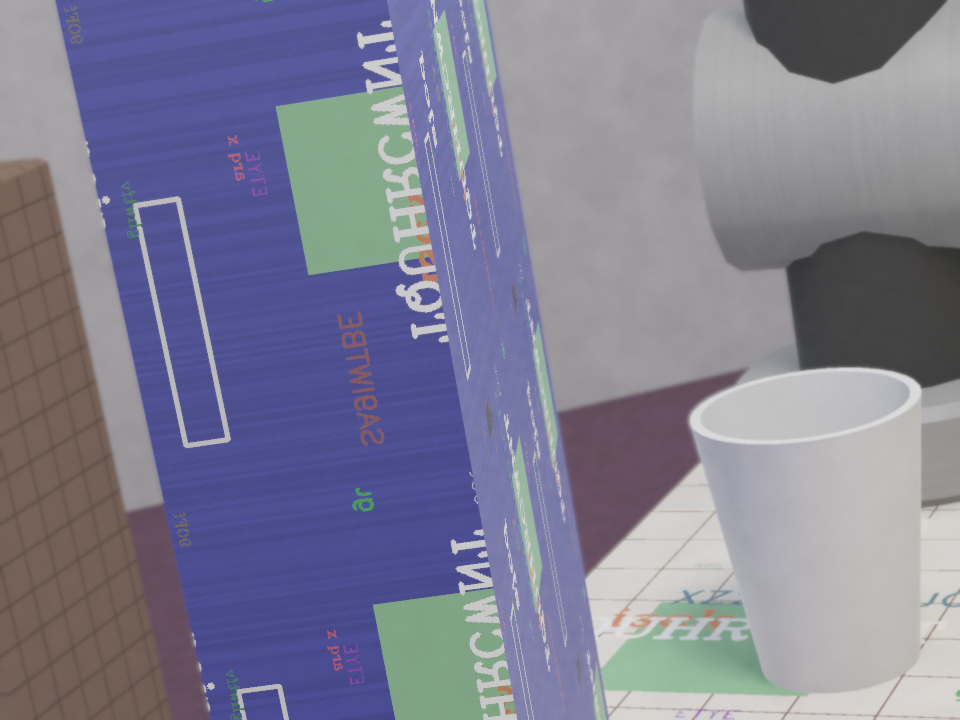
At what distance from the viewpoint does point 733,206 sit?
2.784 feet

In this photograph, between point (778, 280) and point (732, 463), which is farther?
point (778, 280)

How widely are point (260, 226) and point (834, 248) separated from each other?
44.2 cm

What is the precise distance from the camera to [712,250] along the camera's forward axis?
3438 mm

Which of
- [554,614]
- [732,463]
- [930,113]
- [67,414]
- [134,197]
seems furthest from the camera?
[67,414]

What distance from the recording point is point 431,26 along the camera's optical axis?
489 millimetres

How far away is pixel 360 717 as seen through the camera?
46.5 centimetres

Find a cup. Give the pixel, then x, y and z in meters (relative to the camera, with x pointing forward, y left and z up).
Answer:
(821, 520), at (0.695, -0.094, -0.044)

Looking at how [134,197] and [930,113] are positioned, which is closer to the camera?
[134,197]

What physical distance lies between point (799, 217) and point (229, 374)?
0.427m

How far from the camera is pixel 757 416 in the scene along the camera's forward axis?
74.5 centimetres

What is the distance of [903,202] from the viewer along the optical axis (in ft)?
2.724

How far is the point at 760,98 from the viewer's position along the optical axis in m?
0.837

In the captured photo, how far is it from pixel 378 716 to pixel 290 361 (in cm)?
7.0

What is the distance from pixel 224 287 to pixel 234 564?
0.171ft

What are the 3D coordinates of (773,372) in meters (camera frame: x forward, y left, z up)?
(0.906, -0.106, -0.004)

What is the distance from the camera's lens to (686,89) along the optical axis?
337.8cm

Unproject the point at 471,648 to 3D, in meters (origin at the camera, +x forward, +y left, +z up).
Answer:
(0.460, 0.002, -0.053)
